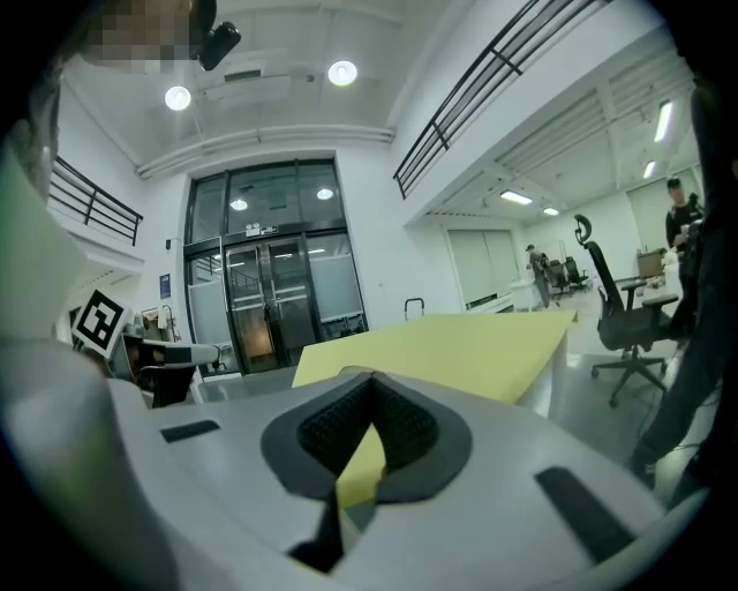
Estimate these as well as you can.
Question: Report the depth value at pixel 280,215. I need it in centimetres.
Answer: 325.8 cm

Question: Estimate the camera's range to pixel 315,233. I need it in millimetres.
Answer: 3380 mm

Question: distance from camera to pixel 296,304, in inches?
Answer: 124.0 in

